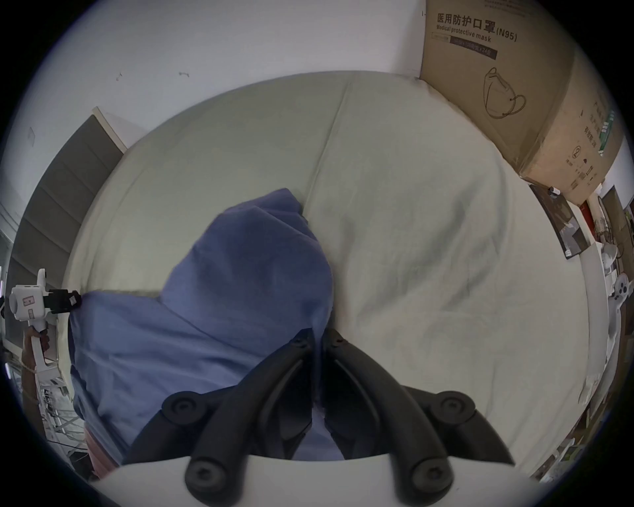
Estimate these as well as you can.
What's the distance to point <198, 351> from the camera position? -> 14.0 cm.
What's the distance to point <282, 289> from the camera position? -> 16.2 cm.
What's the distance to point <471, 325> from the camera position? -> 12.5 cm.
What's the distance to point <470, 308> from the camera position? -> 13.1 cm.
